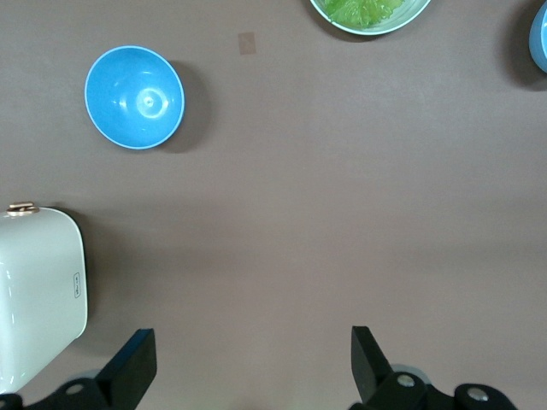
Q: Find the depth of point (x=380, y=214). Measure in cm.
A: Roughly 52.9 cm
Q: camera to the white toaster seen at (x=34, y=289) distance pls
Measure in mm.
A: Roughly 429 mm
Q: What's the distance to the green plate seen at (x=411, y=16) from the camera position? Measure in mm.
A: Roughly 444 mm
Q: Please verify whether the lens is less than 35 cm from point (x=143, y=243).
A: Nope
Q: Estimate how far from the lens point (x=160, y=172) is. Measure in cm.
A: Roughly 51.5 cm
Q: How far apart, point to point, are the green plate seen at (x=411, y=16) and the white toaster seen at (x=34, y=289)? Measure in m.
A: Roughly 0.619 m
